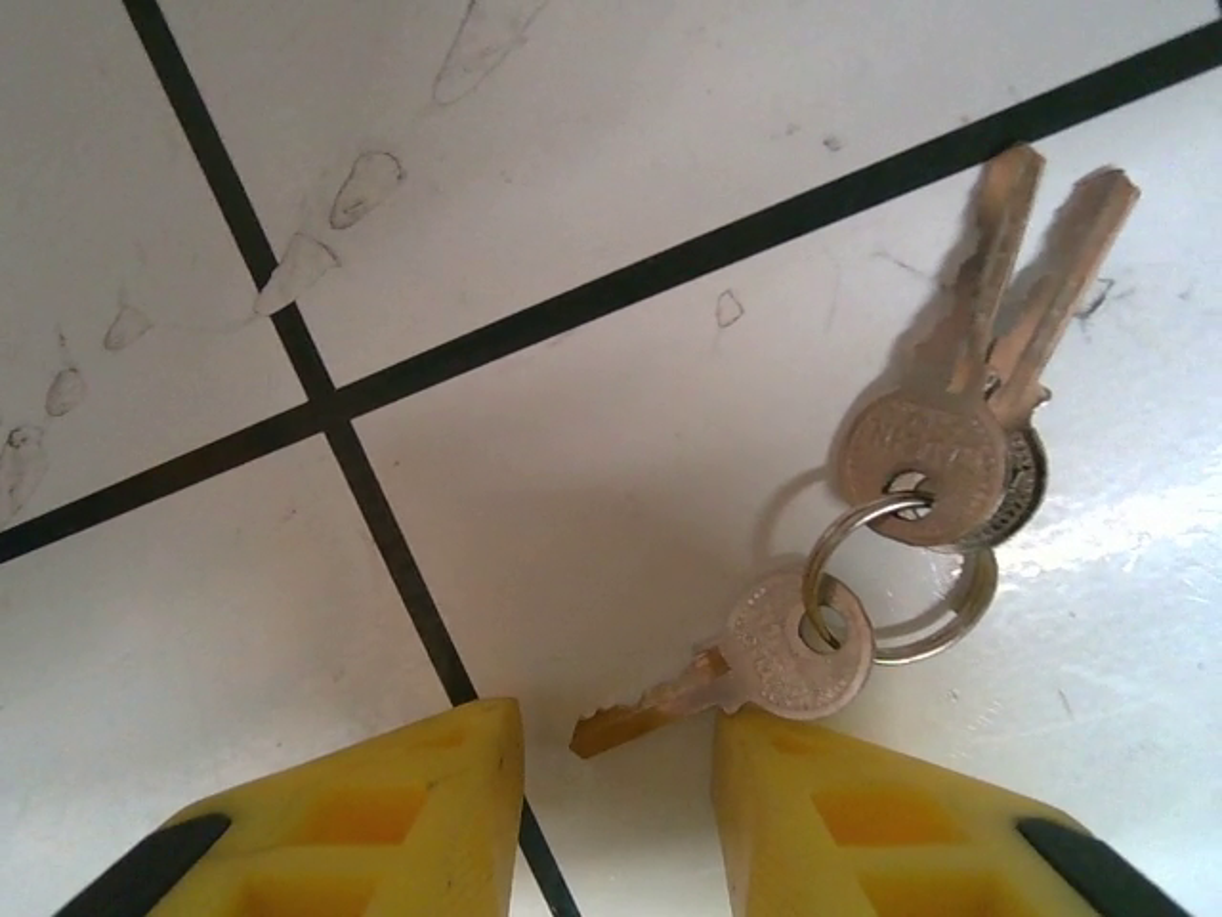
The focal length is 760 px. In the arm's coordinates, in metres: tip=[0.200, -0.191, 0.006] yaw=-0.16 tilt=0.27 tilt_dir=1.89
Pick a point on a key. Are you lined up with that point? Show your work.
Key: at (760, 663)
Going straight down, the gripper lands at: (618, 738)
Gap right in the image ≈ 0.016 m
Gap up in the image ≈ 0.012 m
Image right, in the arm's axes = (cos(yaw), sin(yaw)) = (cos(-0.16), sin(-0.16)) = (0.987, -0.159)
Image up, in the arm's axes = (-sin(yaw), cos(yaw)) = (0.159, 0.987)
Move = gap right * image right + gap up * image up = 0.016 * (0.987, -0.159) + 0.012 * (0.159, 0.987) = (0.018, 0.009) m
Target = tip + move = (0.200, -0.191) + (0.018, 0.009) = (0.218, -0.182) m
Distance to move = sqrt(0.018^2 + 0.009^2) = 0.02012 m
Lined up (within 0.02 m)? 0.02012 >= 0.02, so no
